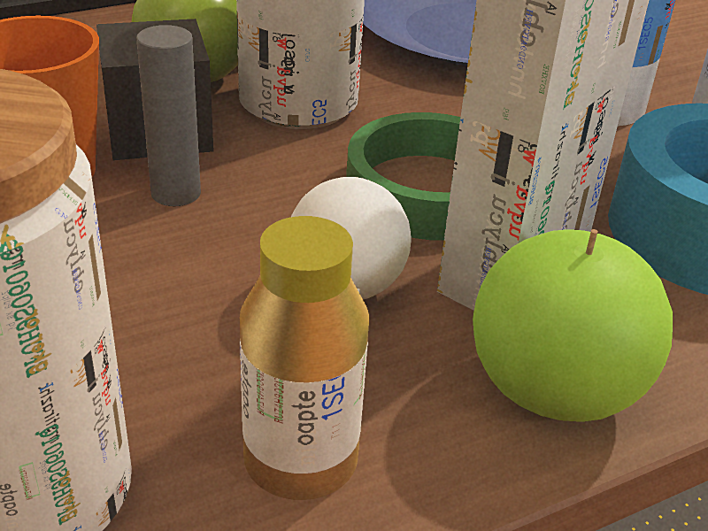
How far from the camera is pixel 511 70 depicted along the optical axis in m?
0.366

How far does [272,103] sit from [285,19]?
2.12 inches

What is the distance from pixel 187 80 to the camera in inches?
18.00

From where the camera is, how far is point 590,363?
1.126 feet

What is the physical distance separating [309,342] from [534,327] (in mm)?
92

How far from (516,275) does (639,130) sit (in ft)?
0.563

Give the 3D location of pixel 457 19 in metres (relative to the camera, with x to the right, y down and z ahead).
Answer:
(0.077, -0.183, 0.703)

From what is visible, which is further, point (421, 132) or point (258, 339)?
point (421, 132)

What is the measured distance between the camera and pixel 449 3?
2.384ft

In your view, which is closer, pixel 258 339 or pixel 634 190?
pixel 258 339

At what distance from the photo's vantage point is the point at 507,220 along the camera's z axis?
402 millimetres

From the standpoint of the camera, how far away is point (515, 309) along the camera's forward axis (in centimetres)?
35.3

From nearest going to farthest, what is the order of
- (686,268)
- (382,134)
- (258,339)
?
(258,339) → (686,268) → (382,134)

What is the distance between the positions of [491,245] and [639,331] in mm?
88

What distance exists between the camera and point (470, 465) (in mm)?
366

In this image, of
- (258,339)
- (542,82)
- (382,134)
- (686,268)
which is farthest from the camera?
(382,134)

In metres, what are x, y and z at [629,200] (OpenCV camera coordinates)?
(0.139, -0.033, 0.475)

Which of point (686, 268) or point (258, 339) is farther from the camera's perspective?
point (686, 268)

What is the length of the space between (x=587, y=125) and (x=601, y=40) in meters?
0.042

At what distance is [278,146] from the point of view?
0.550m

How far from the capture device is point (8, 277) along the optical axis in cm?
24.5

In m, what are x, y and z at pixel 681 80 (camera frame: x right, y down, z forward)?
(0.226, -0.128, 0.650)

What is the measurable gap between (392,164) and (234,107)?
0.370ft
